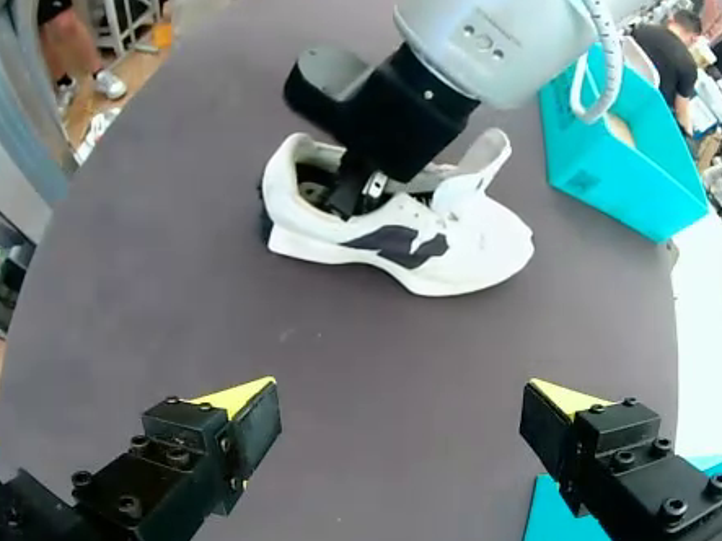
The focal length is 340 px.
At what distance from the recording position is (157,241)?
0.322 metres

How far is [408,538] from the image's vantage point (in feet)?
0.860

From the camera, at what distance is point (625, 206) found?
1.409ft

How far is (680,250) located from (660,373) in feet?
4.112

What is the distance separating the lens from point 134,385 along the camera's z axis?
0.883 feet

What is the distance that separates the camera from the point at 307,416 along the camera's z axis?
29.4 centimetres

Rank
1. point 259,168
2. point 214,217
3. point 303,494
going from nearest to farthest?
1. point 303,494
2. point 214,217
3. point 259,168

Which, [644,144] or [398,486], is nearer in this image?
[398,486]

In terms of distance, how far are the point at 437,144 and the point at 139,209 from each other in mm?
330

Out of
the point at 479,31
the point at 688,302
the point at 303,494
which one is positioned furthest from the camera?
the point at 688,302

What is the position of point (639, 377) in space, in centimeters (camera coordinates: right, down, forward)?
(40.9, 16.7, 37.0)

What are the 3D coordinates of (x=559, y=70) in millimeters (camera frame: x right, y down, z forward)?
(100, -104, 134)

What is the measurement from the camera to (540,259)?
403mm

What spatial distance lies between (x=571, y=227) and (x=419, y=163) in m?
0.352

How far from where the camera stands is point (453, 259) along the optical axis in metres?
0.321

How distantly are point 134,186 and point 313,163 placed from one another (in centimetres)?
22.9

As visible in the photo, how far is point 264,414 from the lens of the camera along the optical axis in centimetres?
10.3

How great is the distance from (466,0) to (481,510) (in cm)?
42.1

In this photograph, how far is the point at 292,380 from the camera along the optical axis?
304mm

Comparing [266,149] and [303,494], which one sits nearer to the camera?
[303,494]

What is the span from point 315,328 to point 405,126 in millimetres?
206

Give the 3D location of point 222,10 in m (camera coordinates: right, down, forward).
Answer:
(-0.287, -0.490, 0.482)

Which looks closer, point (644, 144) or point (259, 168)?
point (259, 168)
